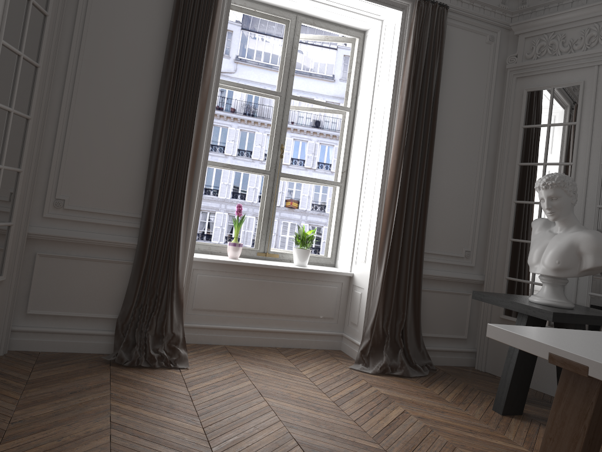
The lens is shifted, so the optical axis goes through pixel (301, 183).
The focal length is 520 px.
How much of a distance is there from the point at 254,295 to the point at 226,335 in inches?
15.4

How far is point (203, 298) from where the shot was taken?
13.9ft

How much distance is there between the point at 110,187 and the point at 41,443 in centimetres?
181

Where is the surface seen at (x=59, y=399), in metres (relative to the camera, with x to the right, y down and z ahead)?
(-1.27, 1.13, 2.74)

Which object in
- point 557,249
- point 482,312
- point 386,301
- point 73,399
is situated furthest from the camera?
point 482,312

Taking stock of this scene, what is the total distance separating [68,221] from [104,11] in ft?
4.90

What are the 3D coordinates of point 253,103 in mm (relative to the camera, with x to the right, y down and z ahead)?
(-701, -1182, 7698)

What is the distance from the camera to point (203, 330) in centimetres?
421

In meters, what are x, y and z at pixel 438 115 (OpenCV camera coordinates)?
(1.23, -0.61, 4.63)

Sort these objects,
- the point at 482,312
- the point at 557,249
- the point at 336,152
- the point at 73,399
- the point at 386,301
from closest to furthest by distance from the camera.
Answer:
the point at 73,399, the point at 557,249, the point at 386,301, the point at 482,312, the point at 336,152

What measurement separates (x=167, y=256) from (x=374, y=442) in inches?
72.2

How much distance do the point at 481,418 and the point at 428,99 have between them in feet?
8.16

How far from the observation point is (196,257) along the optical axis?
4.16 meters

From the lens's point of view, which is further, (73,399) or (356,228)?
(356,228)

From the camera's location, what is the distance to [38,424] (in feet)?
7.94

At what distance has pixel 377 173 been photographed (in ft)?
14.8

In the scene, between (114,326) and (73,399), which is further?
(114,326)

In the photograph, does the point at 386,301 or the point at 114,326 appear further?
the point at 386,301

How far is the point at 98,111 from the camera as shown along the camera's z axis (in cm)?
365

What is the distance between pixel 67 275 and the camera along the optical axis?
11.7 feet

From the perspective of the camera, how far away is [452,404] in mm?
3535

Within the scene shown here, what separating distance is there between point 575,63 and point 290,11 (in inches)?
98.9

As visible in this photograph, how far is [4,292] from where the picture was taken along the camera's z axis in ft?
10.6
